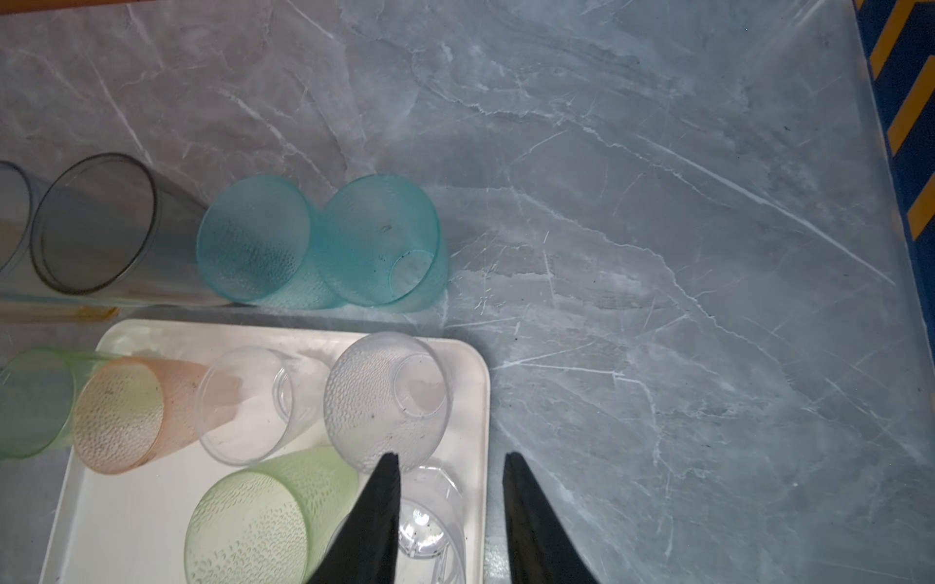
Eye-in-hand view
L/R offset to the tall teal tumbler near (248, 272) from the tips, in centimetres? Left 12.9 centimetres
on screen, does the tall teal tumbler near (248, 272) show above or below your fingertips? Above
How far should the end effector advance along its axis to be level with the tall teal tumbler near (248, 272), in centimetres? Around 12.8 centimetres
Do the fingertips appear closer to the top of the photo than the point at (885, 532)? Yes
